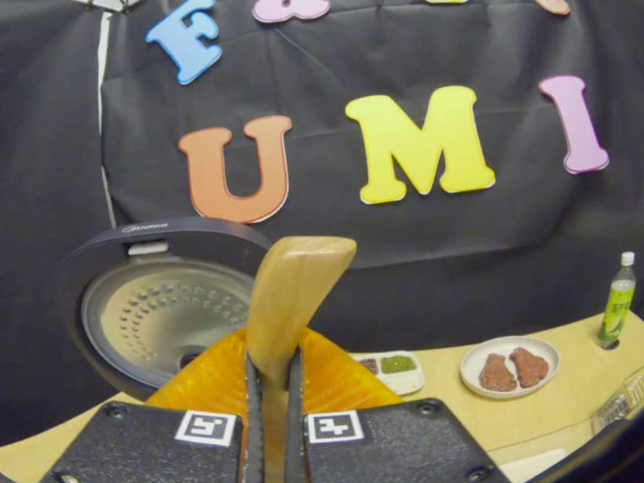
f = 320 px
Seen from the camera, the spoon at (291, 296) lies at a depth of 10 cm.
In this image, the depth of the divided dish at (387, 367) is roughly 59 cm.
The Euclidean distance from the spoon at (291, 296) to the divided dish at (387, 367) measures 58 cm.
